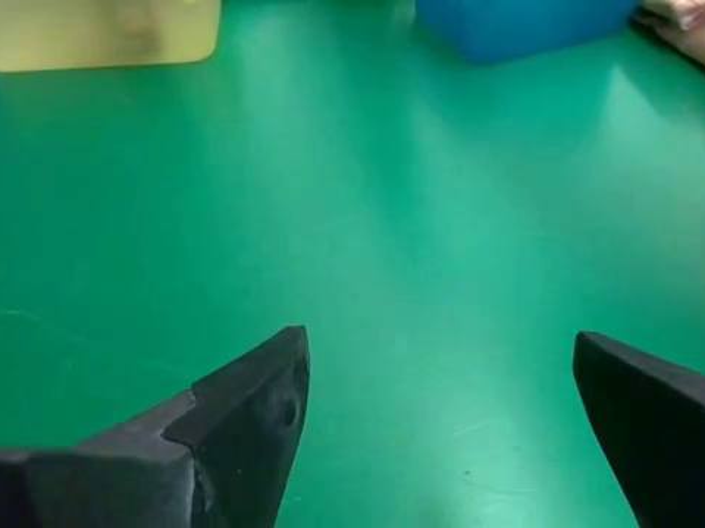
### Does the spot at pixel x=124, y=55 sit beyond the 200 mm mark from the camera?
yes

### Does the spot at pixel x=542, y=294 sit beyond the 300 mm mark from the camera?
no

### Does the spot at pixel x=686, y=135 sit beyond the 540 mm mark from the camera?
no

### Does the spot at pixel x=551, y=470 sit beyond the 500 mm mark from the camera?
no

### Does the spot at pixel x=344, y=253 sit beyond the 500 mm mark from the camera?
no

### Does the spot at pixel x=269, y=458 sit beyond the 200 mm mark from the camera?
no

